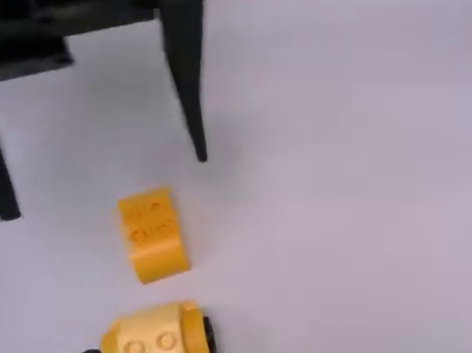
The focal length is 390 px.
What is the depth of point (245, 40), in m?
0.34
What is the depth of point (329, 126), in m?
0.31
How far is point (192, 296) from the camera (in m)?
0.25
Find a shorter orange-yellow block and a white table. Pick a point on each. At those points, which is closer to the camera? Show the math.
Shorter orange-yellow block: at (154, 234), depth ≈ 23.8 cm
White table: at (368, 234), depth ≈ 27.4 cm
Comparison: 23.8 < 27.4
Closer: shorter orange-yellow block
